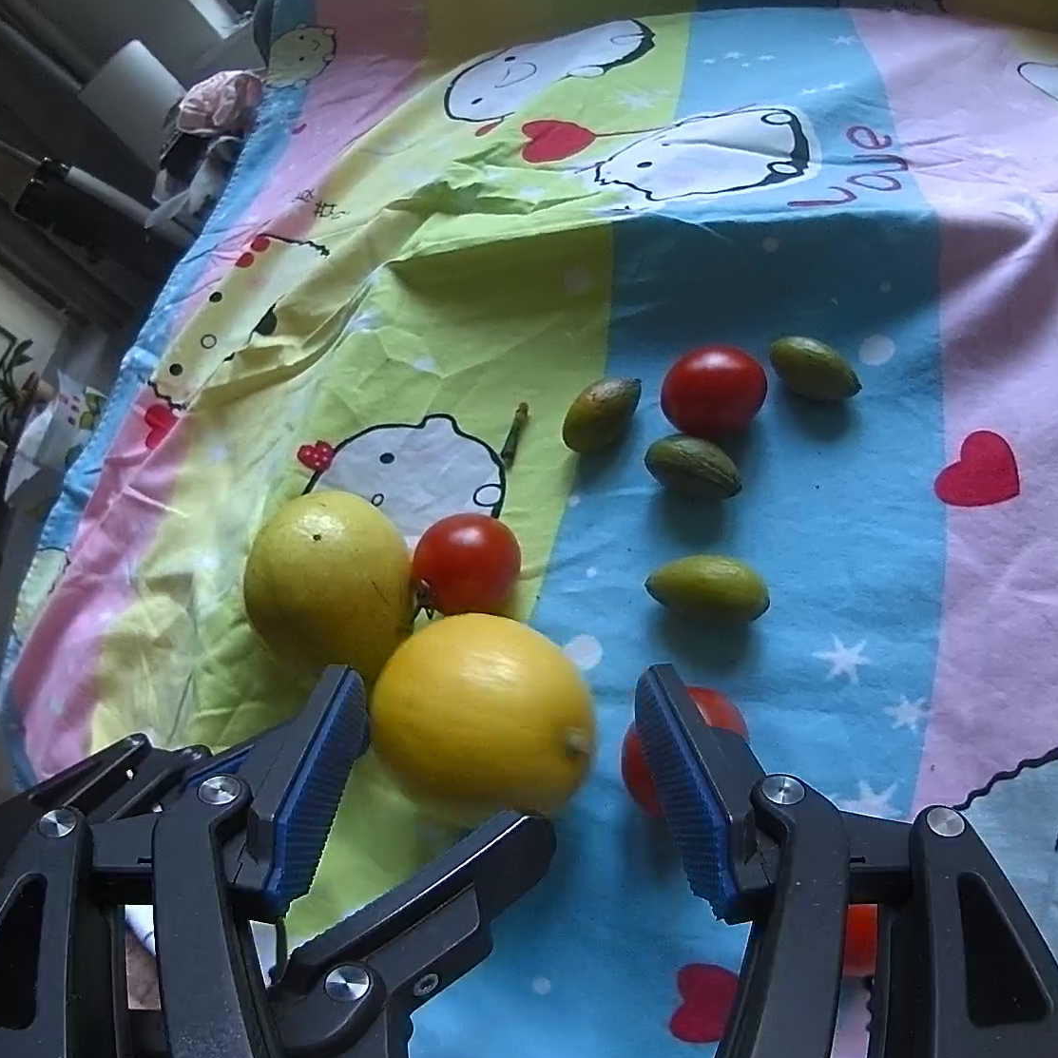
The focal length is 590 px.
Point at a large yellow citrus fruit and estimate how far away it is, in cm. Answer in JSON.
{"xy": [327, 588], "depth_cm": 15.4}
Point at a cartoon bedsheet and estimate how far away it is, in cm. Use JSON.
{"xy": [570, 129], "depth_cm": 26.9}
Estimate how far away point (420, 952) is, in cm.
7.3
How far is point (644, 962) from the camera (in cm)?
11.6
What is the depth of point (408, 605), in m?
0.172
